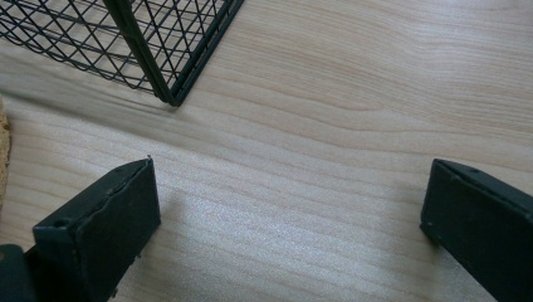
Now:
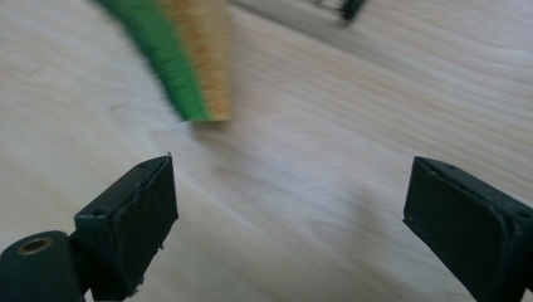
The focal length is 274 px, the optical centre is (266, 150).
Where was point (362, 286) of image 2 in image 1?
out of view
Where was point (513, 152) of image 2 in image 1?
[387, 253]
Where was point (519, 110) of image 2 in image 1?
[385, 187]
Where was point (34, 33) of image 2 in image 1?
out of view
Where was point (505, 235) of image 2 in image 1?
on the gripper
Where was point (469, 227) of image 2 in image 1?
on the gripper
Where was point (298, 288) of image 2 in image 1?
out of view
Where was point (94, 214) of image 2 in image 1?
on the gripper
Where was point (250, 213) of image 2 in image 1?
out of view
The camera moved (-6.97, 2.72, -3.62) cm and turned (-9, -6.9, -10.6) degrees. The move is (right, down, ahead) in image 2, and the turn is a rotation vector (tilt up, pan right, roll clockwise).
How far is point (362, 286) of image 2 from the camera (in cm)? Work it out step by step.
Same point in image 1: out of view, so can't triangulate
Depth ≈ 11.3 cm
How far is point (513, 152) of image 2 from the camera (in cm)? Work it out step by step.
Same point in image 1: (387, 253)
Lens distortion: small
With the camera's turn undone = (387, 253) rotated by (9, 6.9, 10.6) degrees = (403, 234)
Disparity in x = 403 - 513 = -110 px
Pixels from centre = 403 - 266 = 137 px
Depth = (focal length * move right - pixels from centre * move ahead) / disparity = (274 * (-6.97) - 137 * (-3.62)) / (-110) = (-1909.78 - (-495.94)) / (-110) = -1413.84 / (-110) = 12.9 cm
